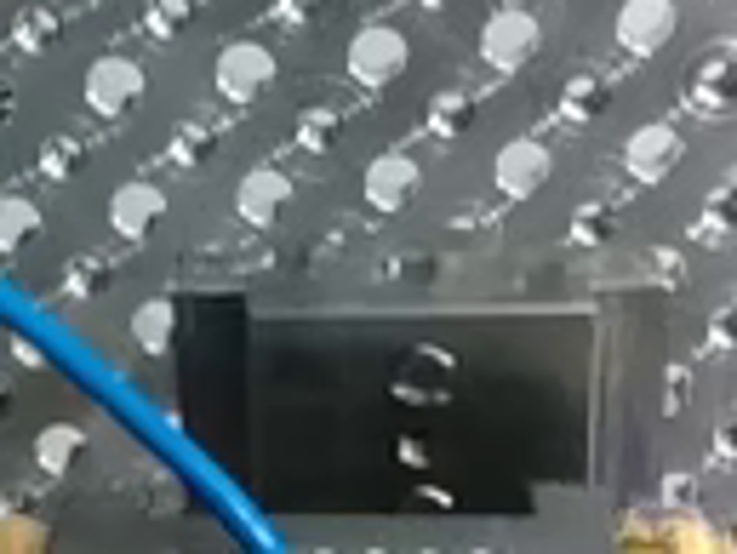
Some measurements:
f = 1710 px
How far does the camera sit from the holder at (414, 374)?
The depth is 13.4cm.

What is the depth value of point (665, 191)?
The camera is 25.7cm from point (665, 191).

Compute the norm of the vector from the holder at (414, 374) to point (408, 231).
Around 12.7cm.

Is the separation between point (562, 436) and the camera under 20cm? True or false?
true

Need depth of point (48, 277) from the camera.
Estimated at 26.3cm.

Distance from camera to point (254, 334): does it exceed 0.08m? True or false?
true

